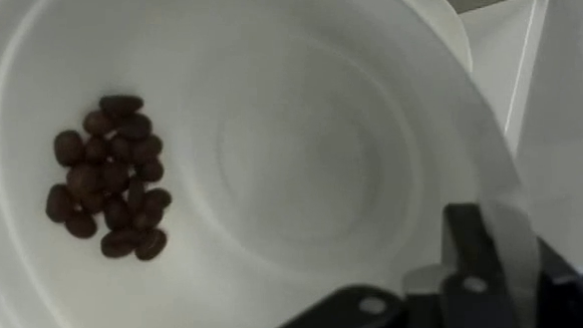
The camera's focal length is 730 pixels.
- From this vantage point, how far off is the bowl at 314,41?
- I'd estimate 177 millimetres.
